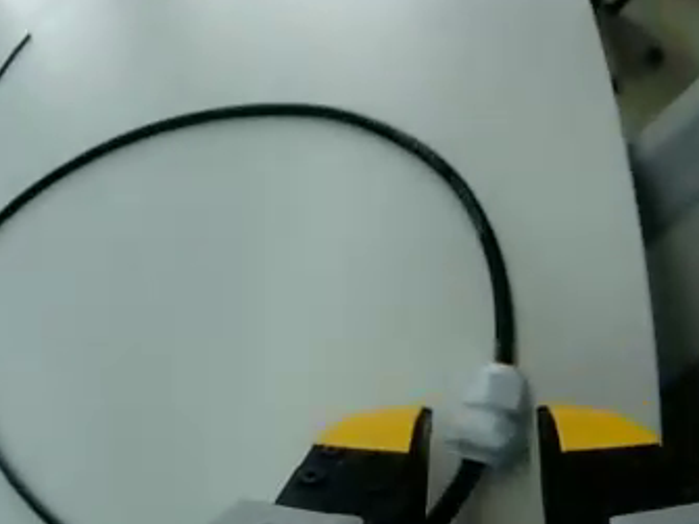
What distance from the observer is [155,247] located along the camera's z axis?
184mm

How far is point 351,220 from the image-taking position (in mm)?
174

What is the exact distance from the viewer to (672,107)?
0.152 meters

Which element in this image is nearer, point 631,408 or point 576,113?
point 631,408

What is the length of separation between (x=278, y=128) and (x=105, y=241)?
0.336ft

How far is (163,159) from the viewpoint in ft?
0.686

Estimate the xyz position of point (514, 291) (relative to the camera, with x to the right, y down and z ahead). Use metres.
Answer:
(0.058, 0.011, 0.149)

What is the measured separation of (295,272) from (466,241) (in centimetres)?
6.6

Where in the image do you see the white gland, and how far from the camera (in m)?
(491,412), 0.117 m

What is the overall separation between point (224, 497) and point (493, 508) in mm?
88

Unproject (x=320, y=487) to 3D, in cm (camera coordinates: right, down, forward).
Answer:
(-0.8, 4.2, 7.5)

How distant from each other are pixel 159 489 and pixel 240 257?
96 mm

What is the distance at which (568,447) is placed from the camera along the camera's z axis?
78mm

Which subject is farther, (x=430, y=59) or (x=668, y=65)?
(x=668, y=65)

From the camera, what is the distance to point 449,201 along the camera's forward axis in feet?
0.562

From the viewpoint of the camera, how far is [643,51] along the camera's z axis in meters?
1.187

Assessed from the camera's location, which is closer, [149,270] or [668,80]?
[149,270]

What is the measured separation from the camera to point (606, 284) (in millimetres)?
143
